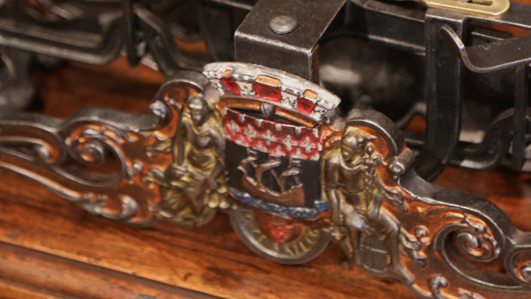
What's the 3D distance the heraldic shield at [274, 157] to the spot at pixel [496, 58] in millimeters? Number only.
126
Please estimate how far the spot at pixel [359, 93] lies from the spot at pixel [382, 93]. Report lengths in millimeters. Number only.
12
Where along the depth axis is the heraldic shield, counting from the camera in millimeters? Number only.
1012
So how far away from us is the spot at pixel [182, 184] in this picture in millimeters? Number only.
1054
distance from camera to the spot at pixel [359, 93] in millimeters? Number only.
1094
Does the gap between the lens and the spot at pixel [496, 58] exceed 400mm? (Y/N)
Y
